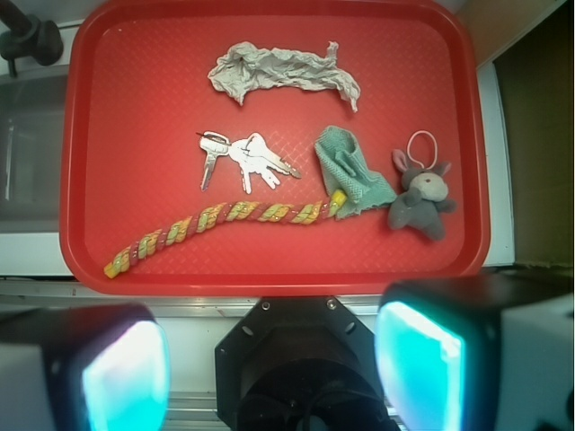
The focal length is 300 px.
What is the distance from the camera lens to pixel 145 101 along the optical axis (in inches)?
11.37

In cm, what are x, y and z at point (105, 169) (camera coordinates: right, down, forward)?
(-16.4, -4.9, 28.3)

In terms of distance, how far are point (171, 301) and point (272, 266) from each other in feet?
0.33

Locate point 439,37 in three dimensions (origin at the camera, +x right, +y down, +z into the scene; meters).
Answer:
(0.180, -0.198, 0.301)

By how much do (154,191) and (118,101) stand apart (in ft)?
0.33

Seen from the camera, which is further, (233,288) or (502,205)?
(502,205)

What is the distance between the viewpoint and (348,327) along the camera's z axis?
0.27 meters

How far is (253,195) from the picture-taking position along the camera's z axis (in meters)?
0.29

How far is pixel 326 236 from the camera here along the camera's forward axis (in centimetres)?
28.6

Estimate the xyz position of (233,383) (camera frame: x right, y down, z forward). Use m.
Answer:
(-0.035, 0.145, 0.257)

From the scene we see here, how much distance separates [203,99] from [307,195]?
0.461 feet

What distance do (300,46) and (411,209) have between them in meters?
0.20

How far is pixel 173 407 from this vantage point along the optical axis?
274mm

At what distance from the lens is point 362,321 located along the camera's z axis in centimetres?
27.4

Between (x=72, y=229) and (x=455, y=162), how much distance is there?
1.244 feet

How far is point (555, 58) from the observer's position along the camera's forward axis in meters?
0.25

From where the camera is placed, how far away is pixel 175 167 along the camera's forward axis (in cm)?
28.6

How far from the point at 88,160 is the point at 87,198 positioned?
0.04 meters

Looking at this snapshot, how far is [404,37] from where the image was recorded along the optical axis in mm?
300
